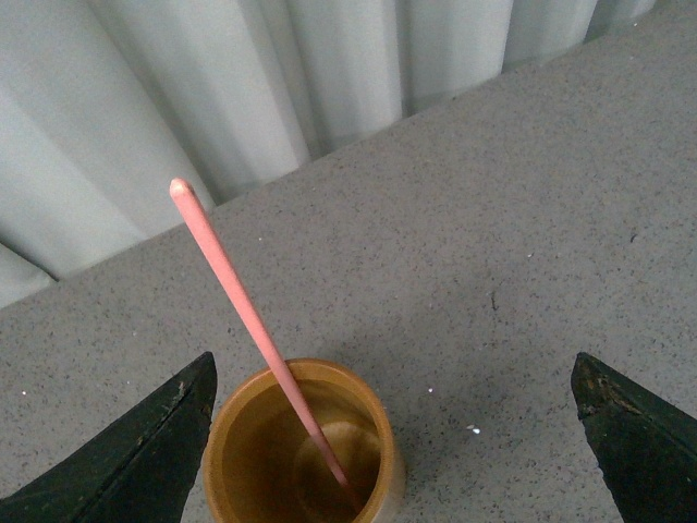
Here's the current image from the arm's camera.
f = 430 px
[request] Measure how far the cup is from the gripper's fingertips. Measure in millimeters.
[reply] 153 mm
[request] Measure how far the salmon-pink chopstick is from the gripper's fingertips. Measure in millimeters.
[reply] 98 mm
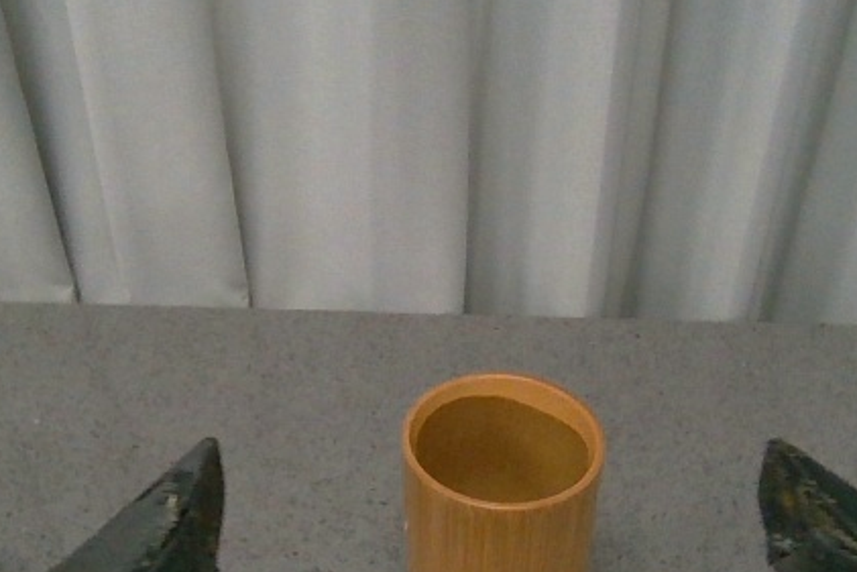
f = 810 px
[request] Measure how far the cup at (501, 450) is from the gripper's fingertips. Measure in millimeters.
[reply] 284 mm
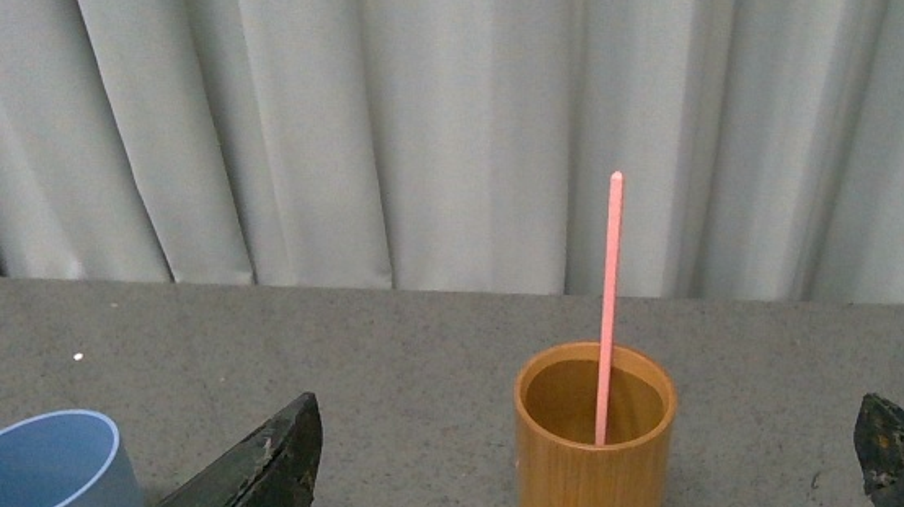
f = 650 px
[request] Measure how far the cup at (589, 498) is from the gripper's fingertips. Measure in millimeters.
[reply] 234 mm
